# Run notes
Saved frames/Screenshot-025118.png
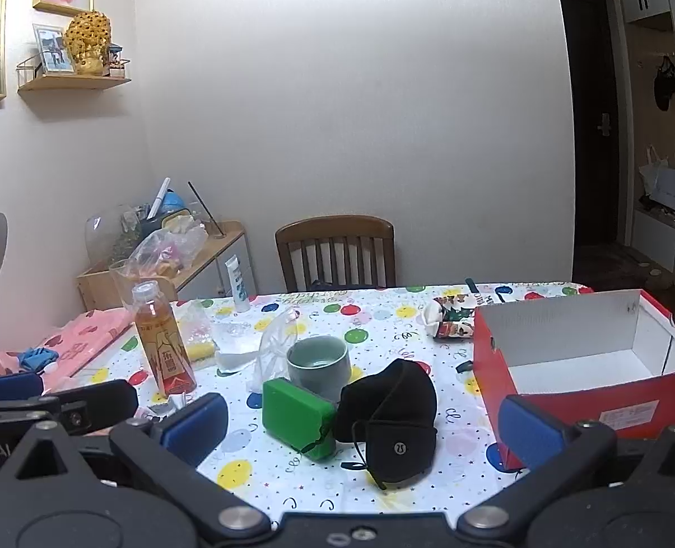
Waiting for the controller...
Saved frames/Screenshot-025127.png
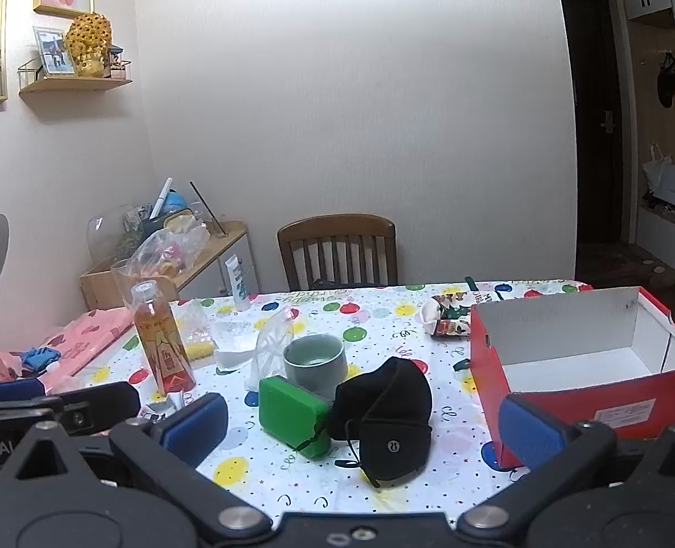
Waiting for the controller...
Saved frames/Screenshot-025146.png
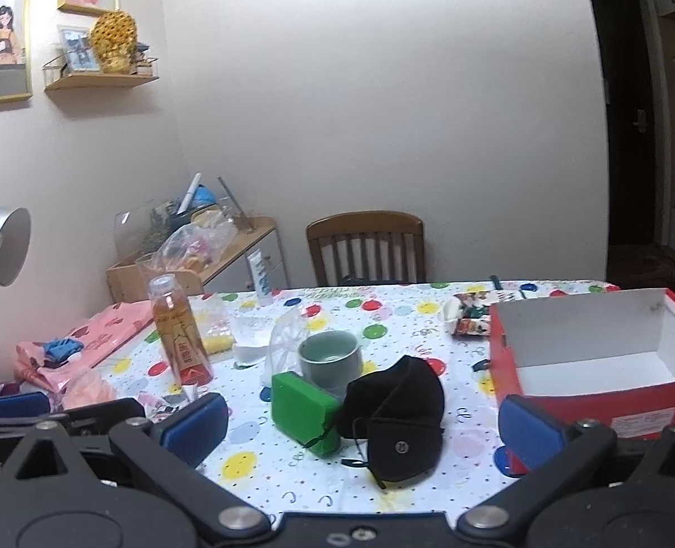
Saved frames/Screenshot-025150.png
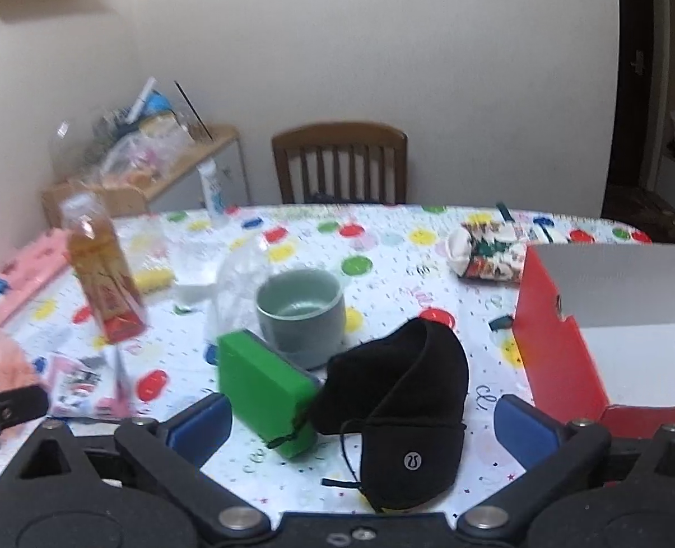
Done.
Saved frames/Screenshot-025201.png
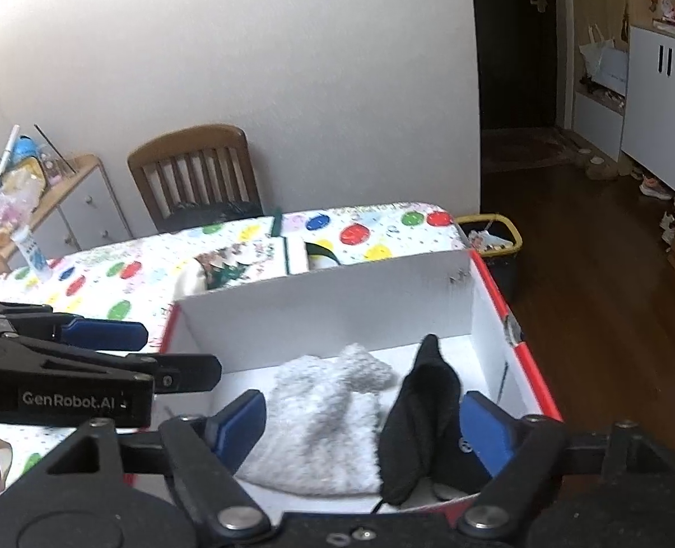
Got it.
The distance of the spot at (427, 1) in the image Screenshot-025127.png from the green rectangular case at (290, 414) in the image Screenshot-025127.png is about 1412 mm.
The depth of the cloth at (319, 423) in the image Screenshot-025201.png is 322 mm.
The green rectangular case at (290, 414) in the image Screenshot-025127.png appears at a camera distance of 473 mm.
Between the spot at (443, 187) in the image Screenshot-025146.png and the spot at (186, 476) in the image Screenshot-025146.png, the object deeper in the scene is the spot at (443, 187) in the image Screenshot-025146.png.
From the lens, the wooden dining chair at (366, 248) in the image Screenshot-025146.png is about 1571 mm away.
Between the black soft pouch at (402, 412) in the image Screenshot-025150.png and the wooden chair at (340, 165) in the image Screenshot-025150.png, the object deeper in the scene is the wooden chair.
